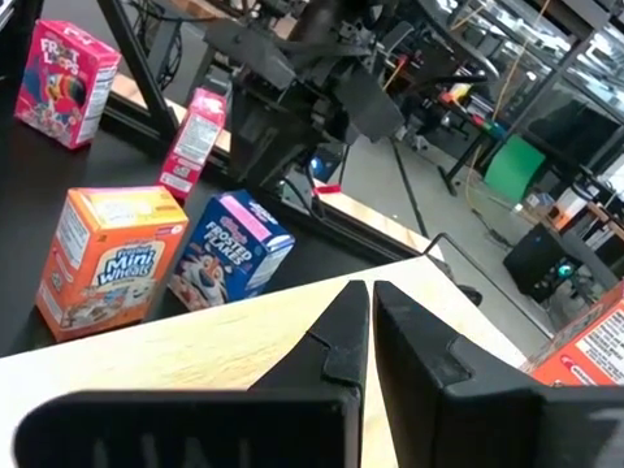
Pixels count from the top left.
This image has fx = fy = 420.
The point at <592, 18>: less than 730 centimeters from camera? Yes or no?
Yes
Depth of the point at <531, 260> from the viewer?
Approximately 343 centimeters
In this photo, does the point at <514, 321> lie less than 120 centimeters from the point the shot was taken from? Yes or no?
No
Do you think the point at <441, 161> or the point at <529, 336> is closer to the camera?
The point at <529, 336>
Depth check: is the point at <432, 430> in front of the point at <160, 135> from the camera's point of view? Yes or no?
Yes
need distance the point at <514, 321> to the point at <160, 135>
Approximately 284 centimeters
